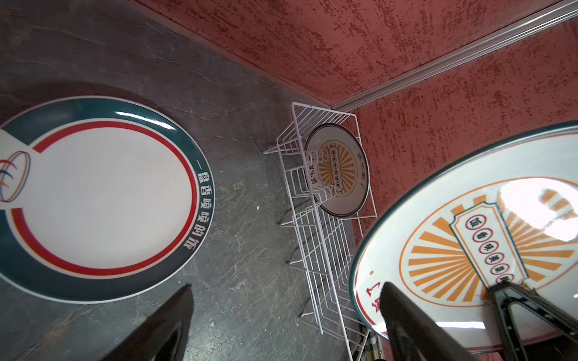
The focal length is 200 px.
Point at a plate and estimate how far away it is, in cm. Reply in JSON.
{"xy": [107, 187], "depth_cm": 22.1}
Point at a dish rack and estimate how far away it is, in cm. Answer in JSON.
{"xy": [318, 261], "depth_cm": 52.2}
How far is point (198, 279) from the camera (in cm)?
28.6
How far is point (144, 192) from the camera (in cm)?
24.6
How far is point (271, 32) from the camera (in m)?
0.39
